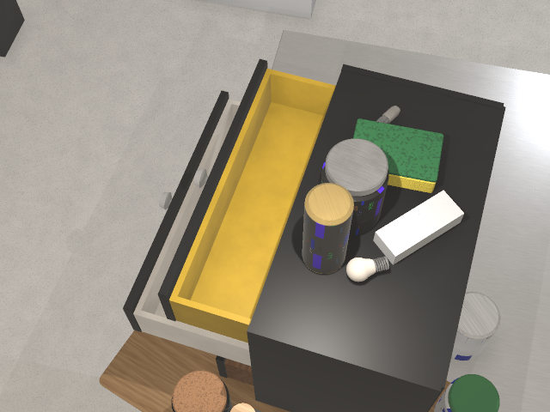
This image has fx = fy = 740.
[INFO] depth at the can at [326, 227] (centimeters): 79
[INFO] distance the block at [418, 227] to the bulb at [365, 268] (centimeters): 9
[INFO] lens-to-bulb at [365, 268] distance (centimeters): 88
